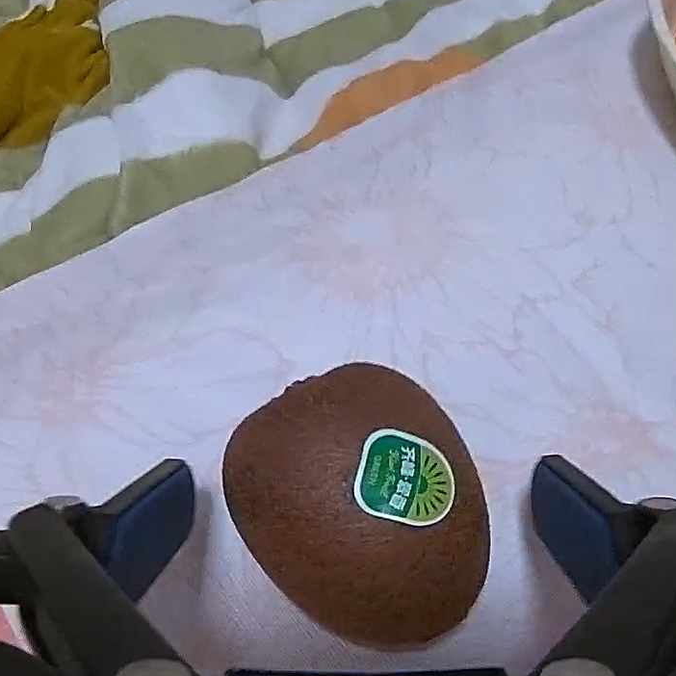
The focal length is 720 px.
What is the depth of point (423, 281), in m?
0.209
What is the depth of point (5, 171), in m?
0.473
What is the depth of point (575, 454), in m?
0.182
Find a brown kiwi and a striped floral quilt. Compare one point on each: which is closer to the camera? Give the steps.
Brown kiwi: at (355, 504), depth ≈ 13.4 cm
Striped floral quilt: at (29, 40), depth ≈ 51.5 cm
Depths: 13.4 < 51.5
Closer: brown kiwi
